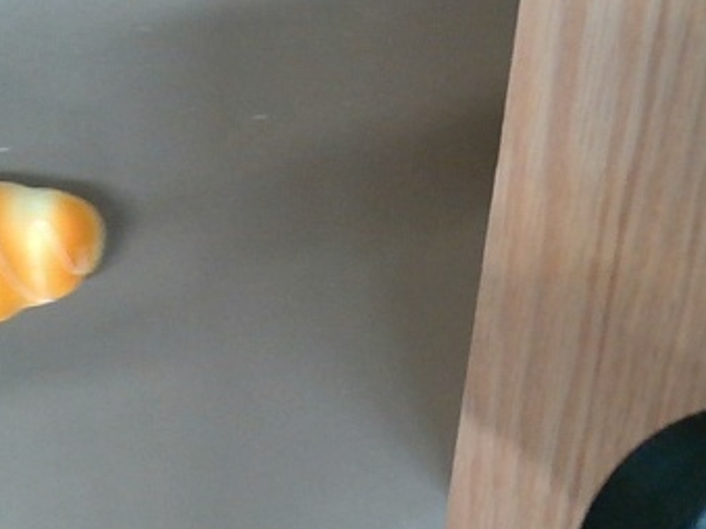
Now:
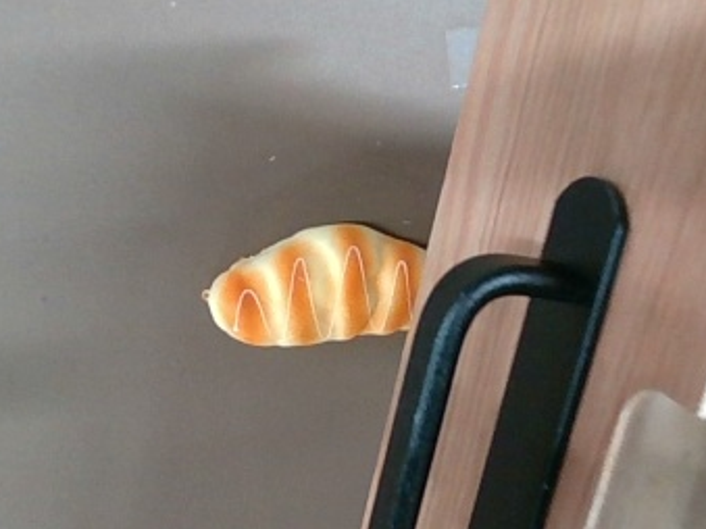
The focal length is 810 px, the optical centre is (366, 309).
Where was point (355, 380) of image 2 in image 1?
[0, 376]
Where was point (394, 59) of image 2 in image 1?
out of view
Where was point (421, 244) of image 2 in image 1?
[34, 177]
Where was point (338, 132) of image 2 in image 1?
out of view
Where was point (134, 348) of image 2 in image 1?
out of view
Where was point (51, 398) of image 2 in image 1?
out of view
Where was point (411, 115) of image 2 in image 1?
out of view
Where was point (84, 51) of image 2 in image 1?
out of view
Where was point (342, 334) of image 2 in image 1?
out of view
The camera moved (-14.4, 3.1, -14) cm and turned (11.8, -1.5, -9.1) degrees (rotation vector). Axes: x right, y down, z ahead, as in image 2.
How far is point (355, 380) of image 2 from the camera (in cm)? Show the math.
In image 1: (0, 376)
Lens distortion: small
With the camera's turn undone = (0, 376) rotated by (-11.8, 1.5, 9.1) degrees = (-5, 487)
Parallax in x = -5 - 355 = -360 px
Pixels from centre = -5 - 366 = -371 px
Depth = (focal length * move right - pixels from centre * move ahead) / parallax = (810 * (-14.4) - (-371) * (-14)) / (-360) = (-11664 - 5194) / (-360) = -16858 / (-360) = 46.8 cm
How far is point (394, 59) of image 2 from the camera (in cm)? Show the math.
In image 1: out of view, so can't triangulate
Depth by eye ≈ 42.3 cm
